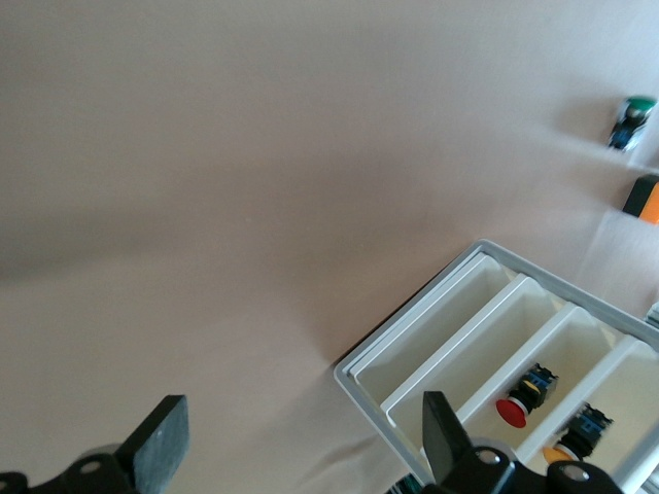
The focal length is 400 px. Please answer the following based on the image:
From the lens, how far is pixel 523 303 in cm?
51.7

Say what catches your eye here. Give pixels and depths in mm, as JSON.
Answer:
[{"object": "red-capped button", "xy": [520, 399], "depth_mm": 455}]

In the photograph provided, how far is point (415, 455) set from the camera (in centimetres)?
42.6

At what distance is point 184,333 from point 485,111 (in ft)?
1.305

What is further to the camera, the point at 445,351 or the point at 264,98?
the point at 445,351

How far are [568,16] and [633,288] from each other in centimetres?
97.7

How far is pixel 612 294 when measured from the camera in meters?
1.048

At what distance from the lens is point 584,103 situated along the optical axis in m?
0.546

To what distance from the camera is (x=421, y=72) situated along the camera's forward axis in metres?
0.376

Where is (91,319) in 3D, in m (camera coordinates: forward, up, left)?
(0.319, -0.055, 0.195)

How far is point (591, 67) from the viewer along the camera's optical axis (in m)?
0.514

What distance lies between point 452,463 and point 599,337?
0.443 metres

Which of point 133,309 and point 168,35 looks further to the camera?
point 133,309

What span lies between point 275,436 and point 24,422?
0.292 meters

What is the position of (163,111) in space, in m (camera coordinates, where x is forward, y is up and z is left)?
(0.276, 0.097, 0.118)

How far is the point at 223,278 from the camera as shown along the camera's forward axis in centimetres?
36.9

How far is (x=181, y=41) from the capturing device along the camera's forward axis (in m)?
0.262

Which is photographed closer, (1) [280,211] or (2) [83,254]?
(2) [83,254]
